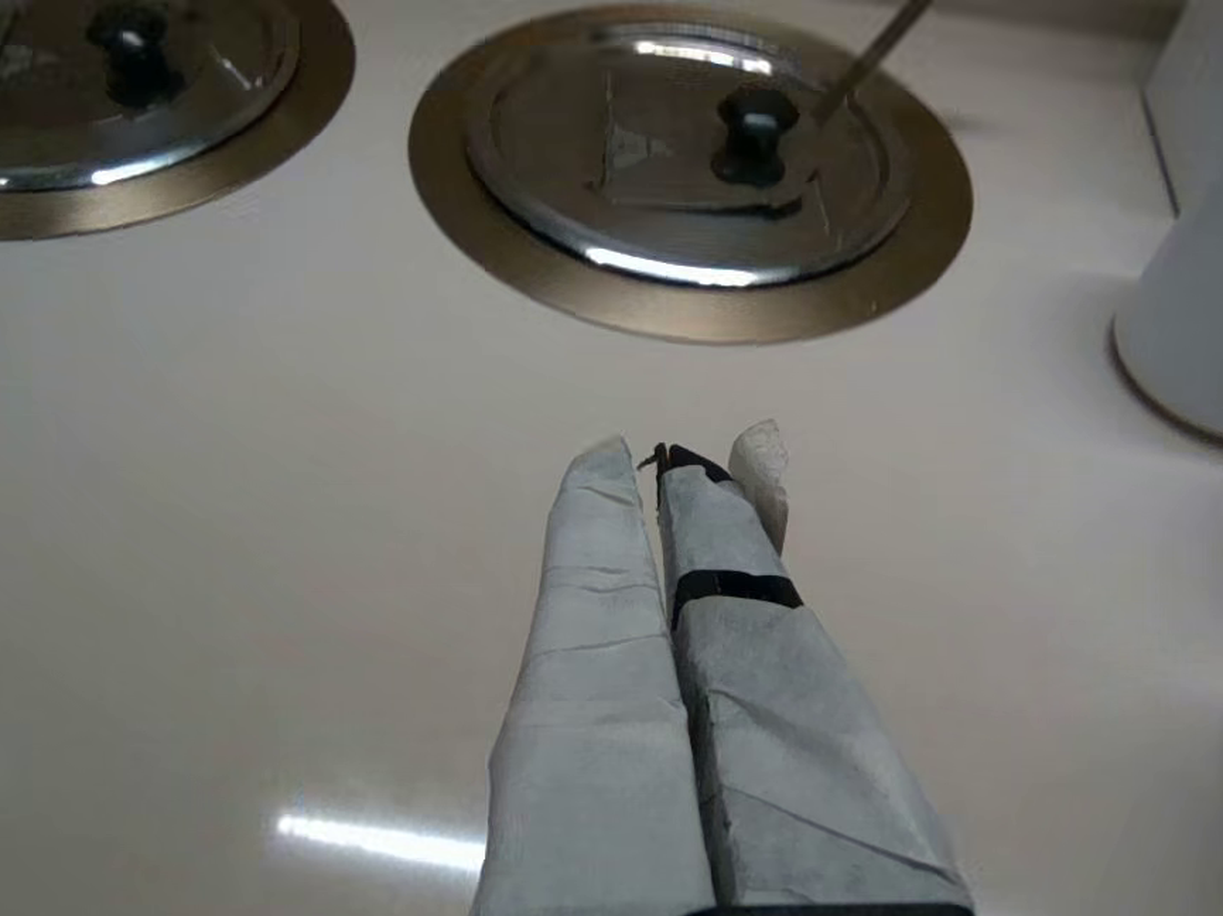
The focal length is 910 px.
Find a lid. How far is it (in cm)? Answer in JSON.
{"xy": [653, 153], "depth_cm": 46.9}
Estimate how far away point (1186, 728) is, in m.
0.31
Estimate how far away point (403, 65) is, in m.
0.52
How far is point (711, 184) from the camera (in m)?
0.45
